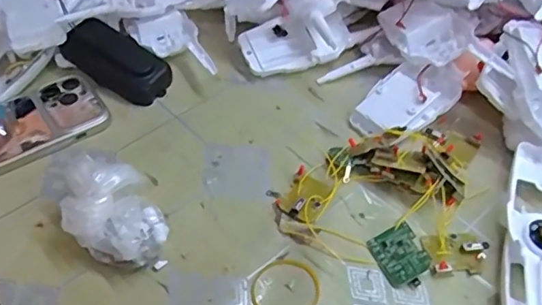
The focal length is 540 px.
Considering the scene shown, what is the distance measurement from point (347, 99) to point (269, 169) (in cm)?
11.7

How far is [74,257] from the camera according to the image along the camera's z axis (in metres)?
0.391

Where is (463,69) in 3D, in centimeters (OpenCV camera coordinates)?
(17.8, -7.7, 50.3)

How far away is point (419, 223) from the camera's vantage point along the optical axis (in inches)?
16.65

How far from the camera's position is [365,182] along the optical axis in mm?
448

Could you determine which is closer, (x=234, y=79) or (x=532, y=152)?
(x=532, y=152)

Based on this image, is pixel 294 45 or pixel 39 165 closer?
pixel 39 165

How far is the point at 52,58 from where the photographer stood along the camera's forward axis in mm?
515

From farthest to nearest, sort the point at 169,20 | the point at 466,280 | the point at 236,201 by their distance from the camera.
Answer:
the point at 169,20 → the point at 236,201 → the point at 466,280

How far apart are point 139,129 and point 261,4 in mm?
160

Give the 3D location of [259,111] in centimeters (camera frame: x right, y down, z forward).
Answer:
(-1.0, -3.8, 50.2)

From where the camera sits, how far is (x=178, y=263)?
395 millimetres

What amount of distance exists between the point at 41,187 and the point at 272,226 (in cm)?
19.0

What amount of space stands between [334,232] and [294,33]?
22.8 centimetres

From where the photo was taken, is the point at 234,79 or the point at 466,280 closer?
the point at 466,280

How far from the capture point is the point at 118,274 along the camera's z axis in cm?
38.4

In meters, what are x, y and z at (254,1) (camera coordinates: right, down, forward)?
(-0.015, -0.140, 0.501)

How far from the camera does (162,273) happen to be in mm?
389

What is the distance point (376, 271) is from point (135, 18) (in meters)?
0.340

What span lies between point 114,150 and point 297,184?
0.530 feet

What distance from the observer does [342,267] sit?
39.7cm

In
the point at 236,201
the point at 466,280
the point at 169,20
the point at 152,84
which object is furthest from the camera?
the point at 169,20

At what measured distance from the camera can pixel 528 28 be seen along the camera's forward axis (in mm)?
454
